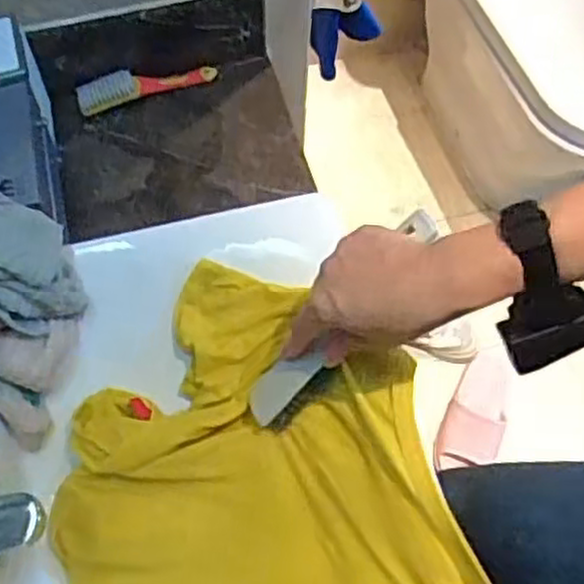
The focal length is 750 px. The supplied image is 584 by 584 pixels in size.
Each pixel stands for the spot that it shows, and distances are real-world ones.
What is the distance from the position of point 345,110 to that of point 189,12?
824mm

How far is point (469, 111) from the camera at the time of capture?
1488 millimetres

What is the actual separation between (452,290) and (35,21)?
22.39 inches

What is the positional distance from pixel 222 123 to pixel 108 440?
0.401m

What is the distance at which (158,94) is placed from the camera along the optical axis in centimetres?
85.2

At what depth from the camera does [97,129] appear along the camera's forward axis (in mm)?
833

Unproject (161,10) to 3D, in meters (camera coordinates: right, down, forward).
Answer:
(-0.143, -0.309, 0.801)

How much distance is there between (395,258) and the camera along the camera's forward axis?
48.7cm

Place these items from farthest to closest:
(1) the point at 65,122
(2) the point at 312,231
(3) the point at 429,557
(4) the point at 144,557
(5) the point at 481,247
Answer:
(1) the point at 65,122 > (2) the point at 312,231 > (4) the point at 144,557 > (3) the point at 429,557 > (5) the point at 481,247

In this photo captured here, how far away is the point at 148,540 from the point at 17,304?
0.203 m

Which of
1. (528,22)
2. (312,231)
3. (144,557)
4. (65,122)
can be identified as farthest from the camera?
(528,22)

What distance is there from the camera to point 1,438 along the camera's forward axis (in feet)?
1.878

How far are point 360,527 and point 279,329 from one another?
0.157 meters

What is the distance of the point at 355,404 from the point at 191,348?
140 mm

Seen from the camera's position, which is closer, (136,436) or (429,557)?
(429,557)

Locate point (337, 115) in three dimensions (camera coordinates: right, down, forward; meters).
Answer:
(0.098, -0.376, 1.593)

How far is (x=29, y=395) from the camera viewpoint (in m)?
0.601

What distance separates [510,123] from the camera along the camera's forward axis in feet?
4.552

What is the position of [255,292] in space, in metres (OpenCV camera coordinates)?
(-0.030, 0.000, 0.604)

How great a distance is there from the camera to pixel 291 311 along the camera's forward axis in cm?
60.6

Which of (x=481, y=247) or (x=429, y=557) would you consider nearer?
(x=481, y=247)

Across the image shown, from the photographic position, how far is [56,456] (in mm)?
610
